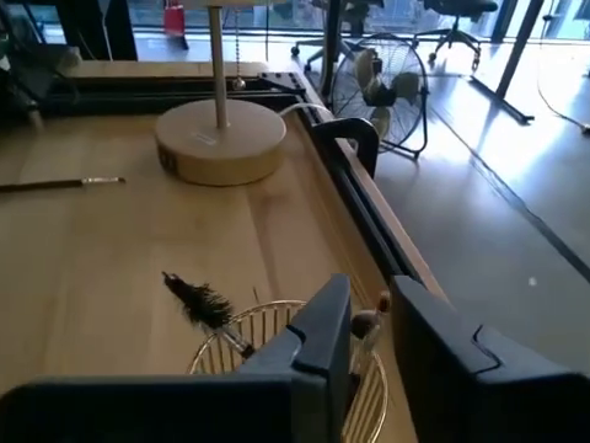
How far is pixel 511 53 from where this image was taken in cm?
274.6

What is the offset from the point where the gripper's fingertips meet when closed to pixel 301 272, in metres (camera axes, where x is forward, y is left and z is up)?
(0.224, 0.015, -0.023)

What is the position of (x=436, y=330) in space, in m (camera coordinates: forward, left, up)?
(0.071, -0.026, -0.020)

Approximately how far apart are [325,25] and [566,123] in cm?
179.6

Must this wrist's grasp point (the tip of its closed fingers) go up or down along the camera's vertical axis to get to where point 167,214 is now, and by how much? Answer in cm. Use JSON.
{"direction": "up", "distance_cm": 2.5}

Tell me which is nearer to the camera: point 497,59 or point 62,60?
point 62,60

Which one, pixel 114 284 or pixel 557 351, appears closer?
pixel 114 284

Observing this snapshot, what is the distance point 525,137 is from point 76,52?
8.327 ft

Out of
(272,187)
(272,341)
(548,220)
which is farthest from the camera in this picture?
(548,220)

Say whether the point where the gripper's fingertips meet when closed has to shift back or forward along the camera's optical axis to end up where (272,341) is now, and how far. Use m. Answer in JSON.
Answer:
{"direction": "back", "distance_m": 0.038}

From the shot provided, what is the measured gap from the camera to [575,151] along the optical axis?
7.486 feet

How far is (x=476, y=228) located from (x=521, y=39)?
183.2 centimetres

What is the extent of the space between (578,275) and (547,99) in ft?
6.800

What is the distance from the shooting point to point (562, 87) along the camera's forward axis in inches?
124.21

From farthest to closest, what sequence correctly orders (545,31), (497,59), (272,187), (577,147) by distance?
(545,31)
(497,59)
(577,147)
(272,187)

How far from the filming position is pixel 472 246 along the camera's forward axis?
1.574m

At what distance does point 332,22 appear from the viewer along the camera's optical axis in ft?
7.586

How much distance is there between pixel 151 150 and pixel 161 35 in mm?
3072

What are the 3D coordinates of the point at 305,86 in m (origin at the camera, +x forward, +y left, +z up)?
(0.581, -0.017, 0.195)

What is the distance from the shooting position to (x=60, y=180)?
0.411 m

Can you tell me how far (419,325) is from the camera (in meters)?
0.079

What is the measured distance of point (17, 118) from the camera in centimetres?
48.4

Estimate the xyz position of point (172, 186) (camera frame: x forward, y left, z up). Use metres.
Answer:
(0.413, 0.120, 0.035)

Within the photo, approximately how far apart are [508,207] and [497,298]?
62.7 centimetres

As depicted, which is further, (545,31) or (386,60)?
(545,31)

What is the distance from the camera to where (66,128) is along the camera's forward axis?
487mm

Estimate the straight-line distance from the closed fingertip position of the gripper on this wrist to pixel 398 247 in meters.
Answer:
0.234
